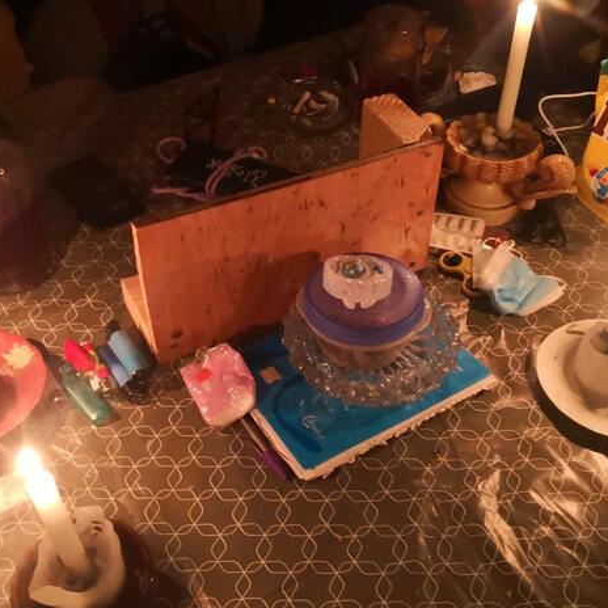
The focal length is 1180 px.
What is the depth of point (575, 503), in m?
0.975
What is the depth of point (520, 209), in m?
1.227
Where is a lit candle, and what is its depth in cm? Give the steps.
Position in the image: (53, 514)
Opposite edges: (21, 450), (84, 579)
Span in the image = √((84 − 21)² + (579 − 450)²) = 144 px
Physical span ≈ 10.2 cm
Distance = focal length × physical span ÷ span in the image = 1180 × 10.2 ÷ 144 = 83.6 cm
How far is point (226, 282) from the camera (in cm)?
106.3
